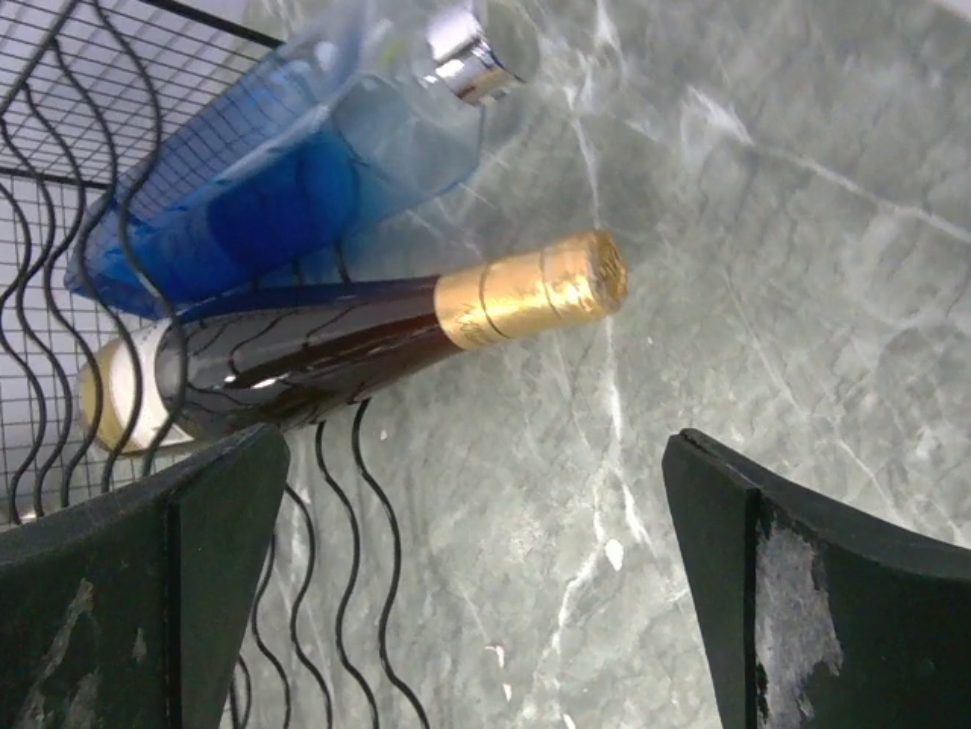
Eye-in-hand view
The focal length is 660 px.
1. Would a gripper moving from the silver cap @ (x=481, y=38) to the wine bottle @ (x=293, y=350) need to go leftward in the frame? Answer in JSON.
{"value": "yes"}
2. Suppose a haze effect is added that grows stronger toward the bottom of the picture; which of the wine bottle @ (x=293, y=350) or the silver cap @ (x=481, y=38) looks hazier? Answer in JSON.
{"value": "the wine bottle"}
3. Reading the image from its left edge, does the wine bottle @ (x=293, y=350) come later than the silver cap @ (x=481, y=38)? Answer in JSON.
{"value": "no"}
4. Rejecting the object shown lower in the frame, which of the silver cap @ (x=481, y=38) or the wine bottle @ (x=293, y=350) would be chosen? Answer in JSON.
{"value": "the silver cap"}
